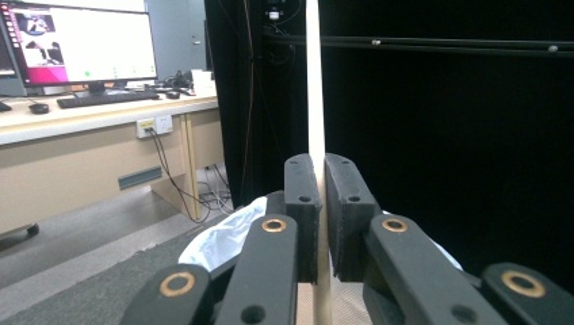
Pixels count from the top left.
camera depth of the spot at (186, 140) (meters)	1.59
Euclidean the spot at (53, 297)–the spot at (294, 72) (meters)	1.43
lens-to-spot at (53, 297) distance (meters)	1.23
farther from camera (the spot at (198, 16) vs the spot at (90, 253))	spot at (198, 16)
the spot at (210, 191) camera depth (meters)	2.06
estimated depth of the spot at (294, 72) (meters)	1.39
distance from camera to the spot at (295, 45) (meters)	1.33
